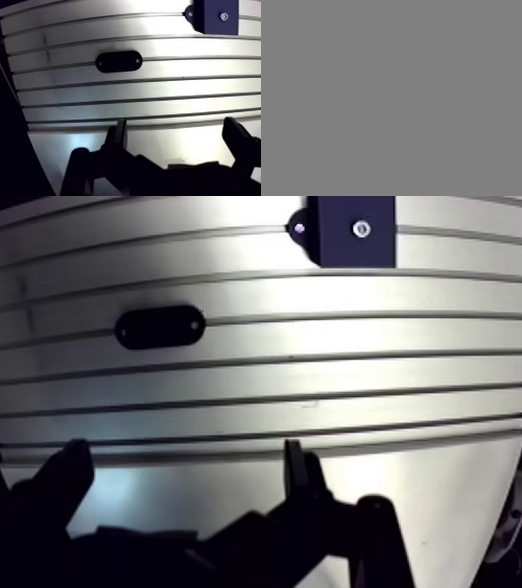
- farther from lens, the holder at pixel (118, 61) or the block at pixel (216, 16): The holder.
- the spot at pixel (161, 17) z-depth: 39.9 centimeters.
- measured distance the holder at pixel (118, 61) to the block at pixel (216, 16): 22.4 centimeters.
